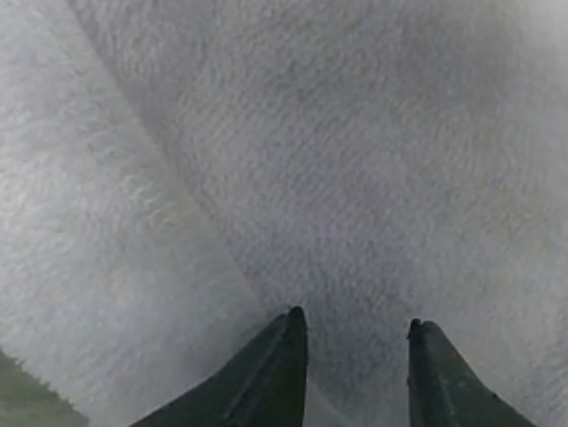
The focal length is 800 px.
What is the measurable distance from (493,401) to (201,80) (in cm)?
7.2

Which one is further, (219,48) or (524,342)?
(524,342)

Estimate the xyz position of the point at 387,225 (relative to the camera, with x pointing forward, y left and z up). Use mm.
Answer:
(149, -19, -2)

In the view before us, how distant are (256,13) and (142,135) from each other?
28 millimetres

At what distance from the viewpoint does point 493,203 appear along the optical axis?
0.497ft

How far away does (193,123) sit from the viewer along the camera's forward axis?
0.139 meters

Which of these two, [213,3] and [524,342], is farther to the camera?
[524,342]

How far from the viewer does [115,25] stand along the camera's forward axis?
0.128 metres

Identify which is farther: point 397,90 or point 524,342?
point 524,342

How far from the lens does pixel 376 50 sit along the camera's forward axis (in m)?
0.139

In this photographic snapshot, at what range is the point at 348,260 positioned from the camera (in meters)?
0.150

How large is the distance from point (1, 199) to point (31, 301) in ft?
0.061

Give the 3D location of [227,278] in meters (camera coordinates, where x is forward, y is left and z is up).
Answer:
(0.148, 0.010, -0.012)

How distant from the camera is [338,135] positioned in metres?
0.143

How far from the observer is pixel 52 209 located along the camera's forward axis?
135 millimetres

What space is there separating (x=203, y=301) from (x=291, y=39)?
49 millimetres

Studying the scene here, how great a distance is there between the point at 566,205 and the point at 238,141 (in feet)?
0.218

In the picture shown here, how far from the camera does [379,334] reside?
0.514 ft

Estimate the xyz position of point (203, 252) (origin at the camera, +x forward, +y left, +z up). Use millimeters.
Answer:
(145, 14, -7)

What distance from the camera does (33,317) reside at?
0.142 m
